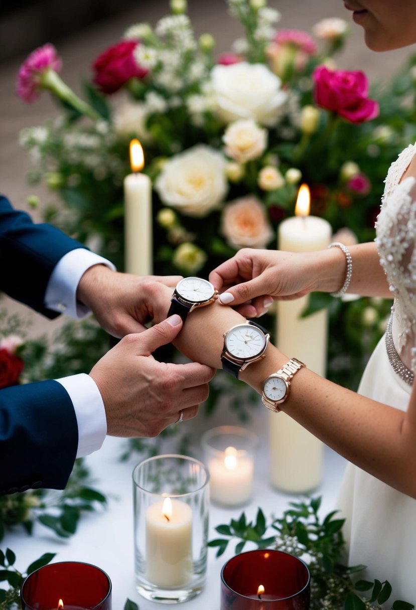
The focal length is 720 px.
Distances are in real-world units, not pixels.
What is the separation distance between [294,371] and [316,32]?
118cm

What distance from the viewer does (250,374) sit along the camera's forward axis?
0.91 meters

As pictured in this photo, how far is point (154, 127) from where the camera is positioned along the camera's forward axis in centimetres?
155

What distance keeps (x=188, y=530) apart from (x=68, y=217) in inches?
37.7

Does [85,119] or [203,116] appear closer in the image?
[203,116]

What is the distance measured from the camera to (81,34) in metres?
5.22

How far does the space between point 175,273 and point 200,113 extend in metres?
0.35

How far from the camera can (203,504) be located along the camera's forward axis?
0.99m

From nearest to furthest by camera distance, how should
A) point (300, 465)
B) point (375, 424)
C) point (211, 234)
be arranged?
point (375, 424), point (300, 465), point (211, 234)

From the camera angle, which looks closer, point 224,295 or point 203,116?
point 224,295

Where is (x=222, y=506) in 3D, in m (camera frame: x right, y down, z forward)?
(0.02, 0.34, 1.22)

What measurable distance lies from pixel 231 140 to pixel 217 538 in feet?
2.43

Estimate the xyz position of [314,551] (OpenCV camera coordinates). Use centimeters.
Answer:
(15, 34, 100)

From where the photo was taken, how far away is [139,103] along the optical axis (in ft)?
5.36

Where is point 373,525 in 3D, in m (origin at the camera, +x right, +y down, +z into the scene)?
(0.22, 0.30, 0.96)

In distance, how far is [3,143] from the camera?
3.84m

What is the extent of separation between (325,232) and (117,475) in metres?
0.56

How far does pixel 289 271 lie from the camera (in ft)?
3.46

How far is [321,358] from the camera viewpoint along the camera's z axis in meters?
1.27

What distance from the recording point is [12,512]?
3.74 ft

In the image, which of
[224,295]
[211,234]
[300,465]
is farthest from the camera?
[211,234]

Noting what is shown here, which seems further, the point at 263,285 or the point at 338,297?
the point at 338,297

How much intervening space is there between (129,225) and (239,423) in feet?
1.55
